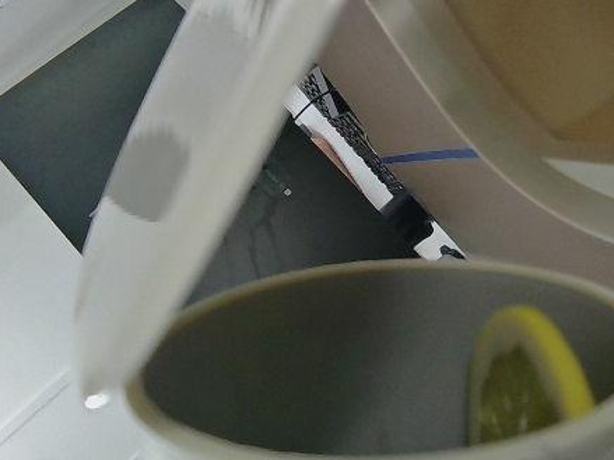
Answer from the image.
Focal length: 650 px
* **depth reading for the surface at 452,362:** 138 mm
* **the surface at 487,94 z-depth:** 187 mm
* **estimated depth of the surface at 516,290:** 128 mm
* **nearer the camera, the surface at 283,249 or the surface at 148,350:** The surface at 148,350
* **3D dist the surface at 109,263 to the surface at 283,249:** 689 mm
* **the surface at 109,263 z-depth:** 137 mm
